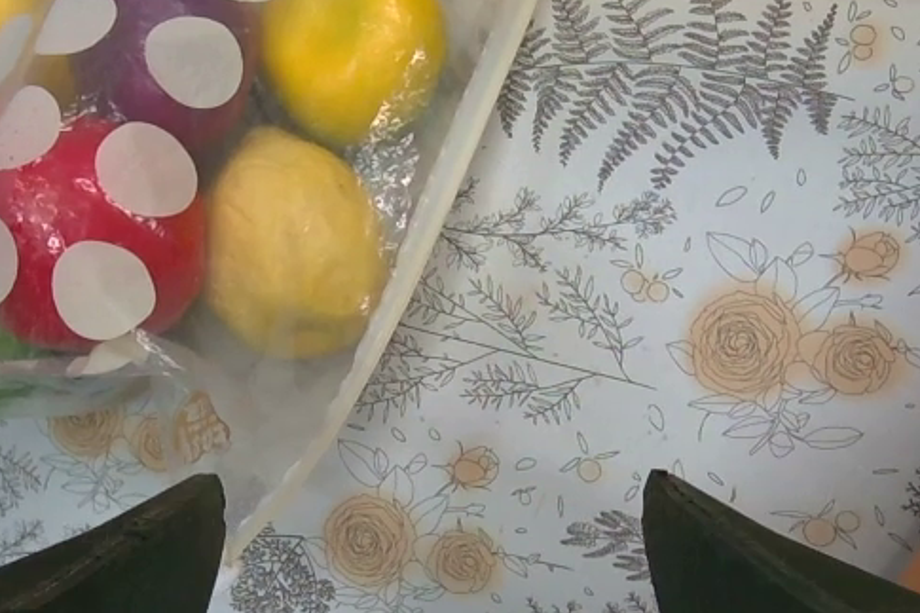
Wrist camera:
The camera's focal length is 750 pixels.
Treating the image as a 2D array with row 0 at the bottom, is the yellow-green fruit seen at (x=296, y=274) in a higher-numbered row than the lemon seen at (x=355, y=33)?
no
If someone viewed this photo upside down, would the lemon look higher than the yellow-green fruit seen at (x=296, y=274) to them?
no
